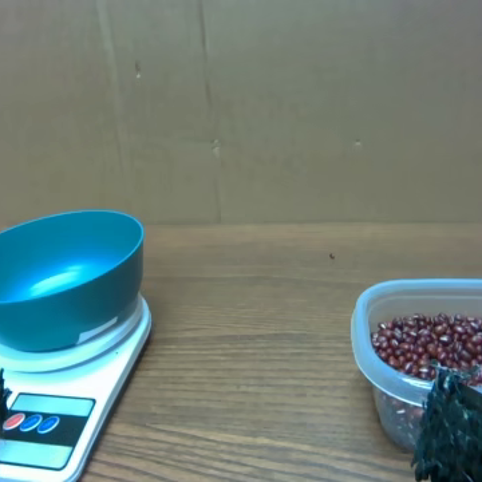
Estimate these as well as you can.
the blue bowl @ (43,281) forward offset from the jaw tips along the gripper's axis = 31.0 centimetres.
the white scale @ (67,382) forward offset from the jaw tips along the gripper's axis = 19.1 centimetres.
the blue bowl @ (43,281) L/R of the jaws = Left.
the white scale @ (67,382) side-to-side offset relative to the gripper = 11.9 centimetres left.
